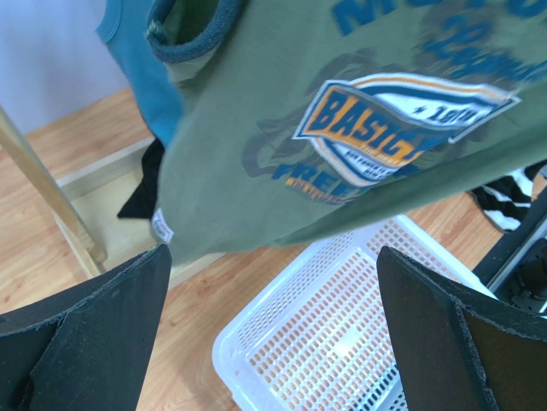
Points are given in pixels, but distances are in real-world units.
**What's the length of the vector from pixel x=73, y=63 to pixel x=40, y=155?**
About 6.7 in

**Which is closer to the camera if you compare pixel x=86, y=335 and pixel x=152, y=78?**
Pixel x=86, y=335

**Is it the case that pixel x=73, y=63 is closer to the camera than pixel x=223, y=359? Return a boolean.**
False

**Guess how far pixel x=73, y=78 is from the lens.**
About 25.7 in

